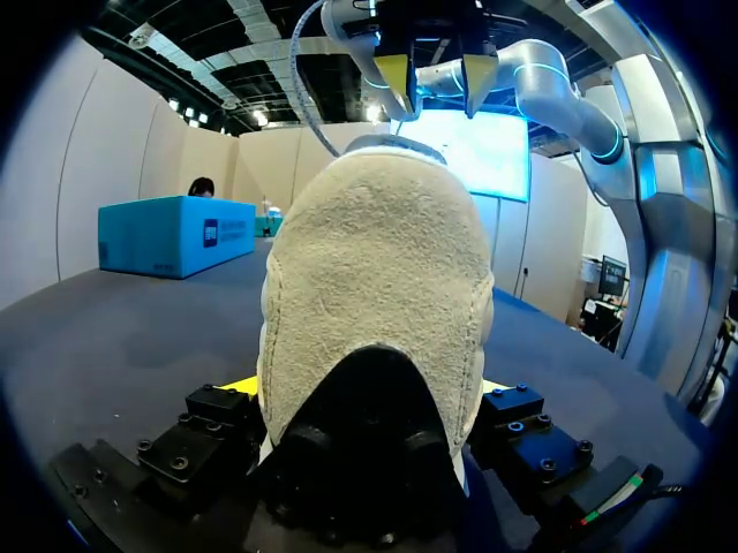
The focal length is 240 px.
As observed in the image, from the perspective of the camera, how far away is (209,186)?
4.305 feet

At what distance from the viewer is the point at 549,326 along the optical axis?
0.293 m

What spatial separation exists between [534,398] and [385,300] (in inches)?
2.78

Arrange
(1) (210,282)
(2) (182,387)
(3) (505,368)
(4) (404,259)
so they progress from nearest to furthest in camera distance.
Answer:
(4) (404,259) < (2) (182,387) < (3) (505,368) < (1) (210,282)

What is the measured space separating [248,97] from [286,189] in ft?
10.663

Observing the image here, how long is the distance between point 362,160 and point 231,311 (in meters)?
0.240

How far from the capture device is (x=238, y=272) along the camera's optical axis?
0.416 m

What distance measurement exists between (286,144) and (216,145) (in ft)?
2.784

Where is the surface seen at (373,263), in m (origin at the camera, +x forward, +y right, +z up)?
(0.070, 0.002, 0.005)

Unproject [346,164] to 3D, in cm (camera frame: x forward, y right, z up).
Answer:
(7.4, -0.7, 3.9)

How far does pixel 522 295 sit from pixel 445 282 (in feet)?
8.481

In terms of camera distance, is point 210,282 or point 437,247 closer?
point 437,247

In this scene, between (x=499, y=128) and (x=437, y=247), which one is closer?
(x=437, y=247)

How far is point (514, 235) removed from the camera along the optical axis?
79.81 inches

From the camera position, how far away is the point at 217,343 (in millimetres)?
176

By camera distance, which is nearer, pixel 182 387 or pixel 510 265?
pixel 182 387

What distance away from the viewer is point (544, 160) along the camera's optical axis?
5.852 ft

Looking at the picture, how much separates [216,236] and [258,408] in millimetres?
467

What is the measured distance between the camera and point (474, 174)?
1.427 meters

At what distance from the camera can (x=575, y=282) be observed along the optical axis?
198.1cm

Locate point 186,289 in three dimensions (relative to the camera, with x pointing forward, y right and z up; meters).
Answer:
(0.284, -0.262, -0.011)

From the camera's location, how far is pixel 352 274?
0.069 meters

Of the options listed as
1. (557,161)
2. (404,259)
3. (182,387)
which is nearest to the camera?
(404,259)
